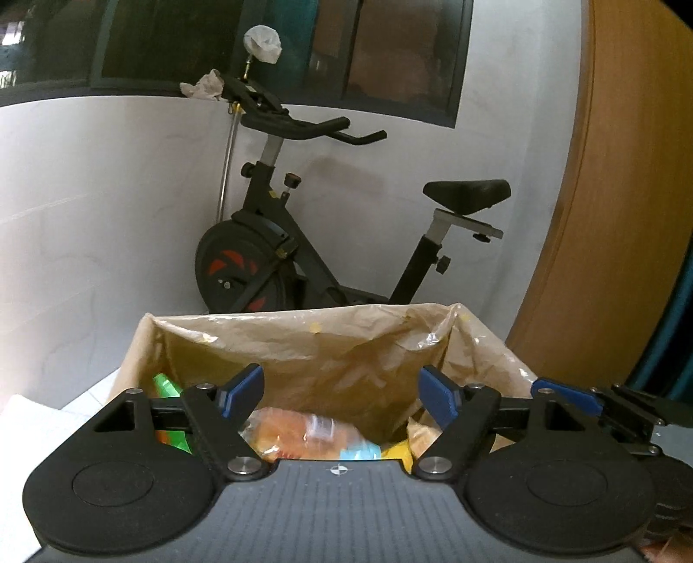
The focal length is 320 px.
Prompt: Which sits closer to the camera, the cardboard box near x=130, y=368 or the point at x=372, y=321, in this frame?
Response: the cardboard box near x=130, y=368

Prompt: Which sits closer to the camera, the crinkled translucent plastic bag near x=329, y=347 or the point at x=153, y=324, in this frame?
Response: the point at x=153, y=324

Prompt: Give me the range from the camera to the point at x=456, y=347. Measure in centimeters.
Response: 29.4 cm

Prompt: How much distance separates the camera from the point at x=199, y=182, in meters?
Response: 1.169 m

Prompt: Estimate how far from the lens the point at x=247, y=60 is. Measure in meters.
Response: 1.146 m

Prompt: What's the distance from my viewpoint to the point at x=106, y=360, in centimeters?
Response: 93.5 cm

